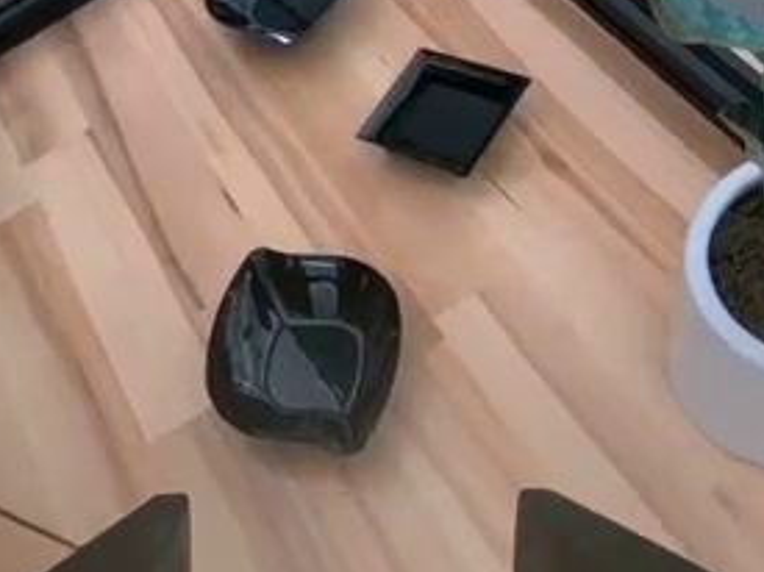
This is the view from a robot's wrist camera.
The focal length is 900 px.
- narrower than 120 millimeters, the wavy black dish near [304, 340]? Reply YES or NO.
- YES
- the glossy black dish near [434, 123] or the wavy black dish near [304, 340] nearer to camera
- the wavy black dish
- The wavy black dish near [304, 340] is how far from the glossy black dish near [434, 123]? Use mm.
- about 142 millimeters
